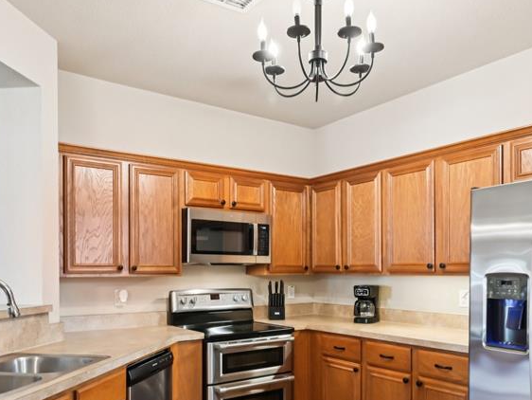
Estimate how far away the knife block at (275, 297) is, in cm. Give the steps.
Edge pixels: (276, 280), (276, 320)
True size ≈ 35.3 cm
Size in pixels = 320 − 280 = 40 px
Focal length ≈ 460 px
Distance = focal length × true size ÷ size in pixels = 460 × 35.3 ÷ 40 = 405.9 cm
